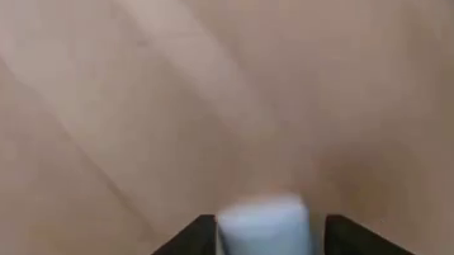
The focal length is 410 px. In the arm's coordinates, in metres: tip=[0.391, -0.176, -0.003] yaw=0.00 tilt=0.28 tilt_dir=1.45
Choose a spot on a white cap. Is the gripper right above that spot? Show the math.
White cap: pixel (261, 225)
Going straight down, the gripper lands at: (276, 232)
Error right in the picture: about -0.004 m
Error up in the picture: about 0.002 m
Picture right, in the arm's axes = (cos(yaw), sin(yaw)) = (cos(0.00), sin(0.00)) = (1.000, 0.000)
Picture up, in the arm's axes = (-sin(yaw), cos(yaw)) = (0.000, 1.000)
Move = error right * picture right + error up * picture up = -0.004 * (1.000, 0.000) + 0.002 * (0.000, 1.000) = (-0.004, 0.002) m
New position = tip + move = (0.391, -0.176) + (-0.004, 0.002) = (0.387, -0.174) m
Length of the move = sqrt((-0.004)^2 + 0.002^2) = 0.004 m
Lined up (within 0.02 m)? 0.004 < 0.02, so yes
